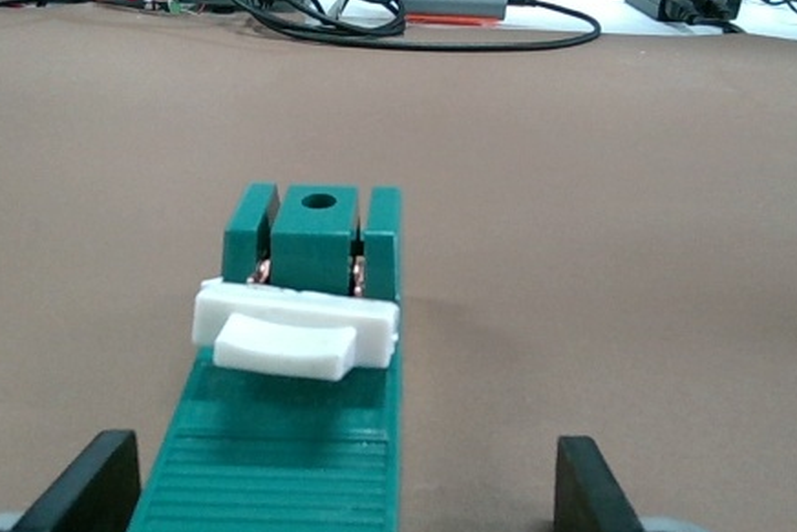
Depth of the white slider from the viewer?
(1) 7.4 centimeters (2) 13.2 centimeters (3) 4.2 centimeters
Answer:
2
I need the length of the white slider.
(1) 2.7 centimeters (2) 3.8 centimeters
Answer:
2
